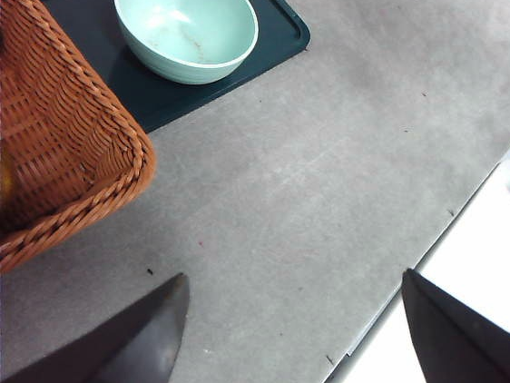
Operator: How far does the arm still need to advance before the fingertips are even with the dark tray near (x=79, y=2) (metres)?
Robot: 0.310 m from the fingertips.
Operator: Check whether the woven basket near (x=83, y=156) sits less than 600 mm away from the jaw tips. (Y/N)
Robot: Y
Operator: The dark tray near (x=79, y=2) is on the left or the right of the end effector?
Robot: Should be left.
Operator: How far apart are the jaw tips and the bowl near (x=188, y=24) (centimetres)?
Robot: The bowl near (x=188, y=24) is 36.5 cm away.
